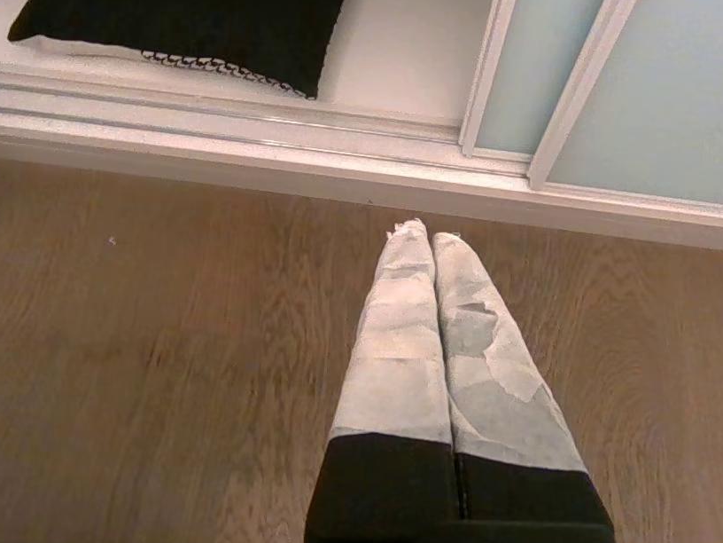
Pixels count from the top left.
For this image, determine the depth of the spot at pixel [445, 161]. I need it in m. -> Approximately 0.770 metres
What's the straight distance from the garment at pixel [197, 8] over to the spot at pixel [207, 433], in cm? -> Approximately 54.4 centimetres
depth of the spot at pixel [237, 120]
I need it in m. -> Approximately 0.795 metres
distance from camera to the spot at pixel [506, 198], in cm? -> Approximately 77.3 centimetres
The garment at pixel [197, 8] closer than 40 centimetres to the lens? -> Nope
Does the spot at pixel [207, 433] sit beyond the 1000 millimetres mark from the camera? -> Nope
